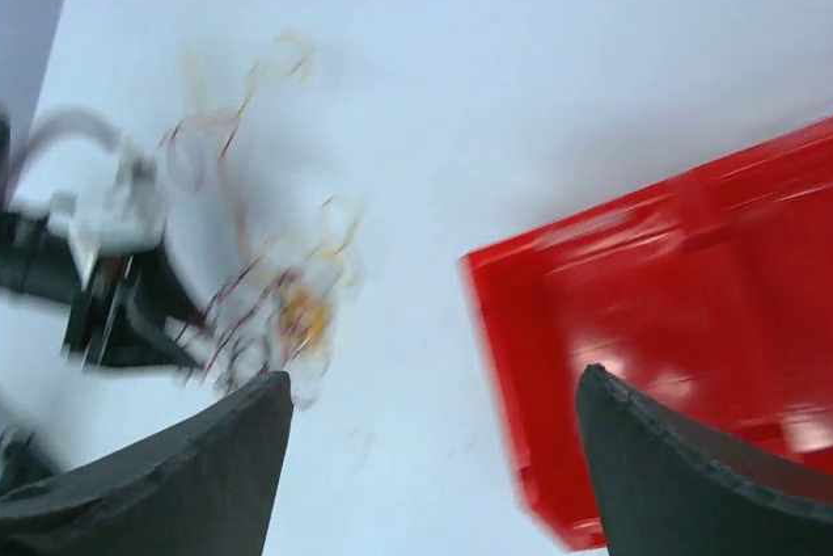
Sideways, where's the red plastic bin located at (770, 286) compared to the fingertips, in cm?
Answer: right 18.3 centimeters
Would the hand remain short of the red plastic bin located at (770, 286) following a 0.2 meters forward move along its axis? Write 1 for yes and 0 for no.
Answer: 0
